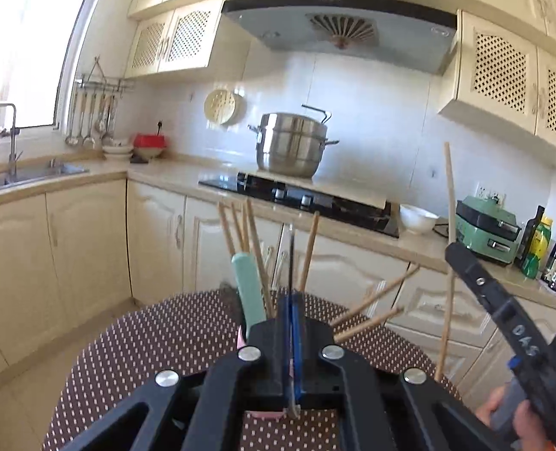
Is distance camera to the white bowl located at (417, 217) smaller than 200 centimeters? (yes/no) yes
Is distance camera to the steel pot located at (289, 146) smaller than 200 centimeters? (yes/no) yes
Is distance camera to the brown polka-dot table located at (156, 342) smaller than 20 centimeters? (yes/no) no
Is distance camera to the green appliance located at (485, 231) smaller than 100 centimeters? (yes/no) yes
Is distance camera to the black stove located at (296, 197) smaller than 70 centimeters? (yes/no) no
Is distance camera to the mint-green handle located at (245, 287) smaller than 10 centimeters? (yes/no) no
